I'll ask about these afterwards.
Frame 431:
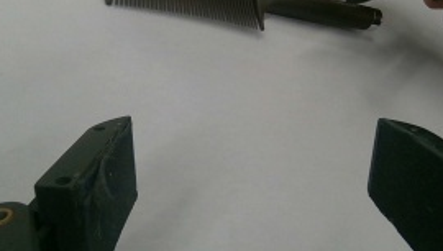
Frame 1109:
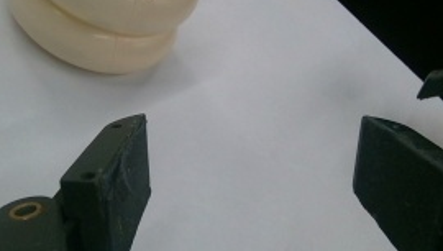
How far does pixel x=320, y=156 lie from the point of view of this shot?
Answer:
285 mm
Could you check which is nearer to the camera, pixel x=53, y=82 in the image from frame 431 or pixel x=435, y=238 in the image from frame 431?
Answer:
pixel x=435, y=238 in the image from frame 431
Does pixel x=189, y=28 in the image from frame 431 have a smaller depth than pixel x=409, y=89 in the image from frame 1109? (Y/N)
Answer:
Y
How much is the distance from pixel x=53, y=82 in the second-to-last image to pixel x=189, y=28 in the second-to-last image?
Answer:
95 mm
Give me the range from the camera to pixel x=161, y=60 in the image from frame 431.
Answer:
207 mm
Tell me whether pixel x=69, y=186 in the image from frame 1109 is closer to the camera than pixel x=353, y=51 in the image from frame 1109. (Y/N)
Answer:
Y
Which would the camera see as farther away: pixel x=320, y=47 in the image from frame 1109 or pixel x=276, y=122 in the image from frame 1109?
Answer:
pixel x=320, y=47 in the image from frame 1109
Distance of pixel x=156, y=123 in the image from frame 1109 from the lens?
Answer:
218 mm
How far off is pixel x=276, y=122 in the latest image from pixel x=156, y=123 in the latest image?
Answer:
104 mm
